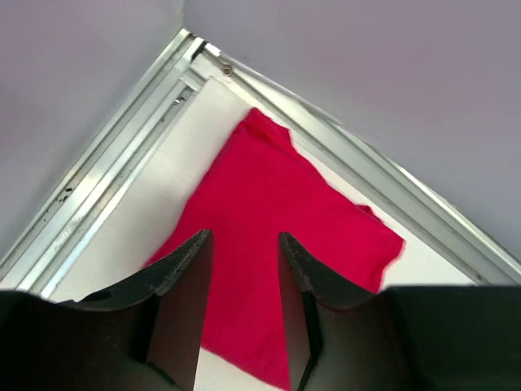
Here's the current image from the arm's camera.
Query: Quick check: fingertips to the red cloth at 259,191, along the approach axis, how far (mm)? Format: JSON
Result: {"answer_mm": 138}
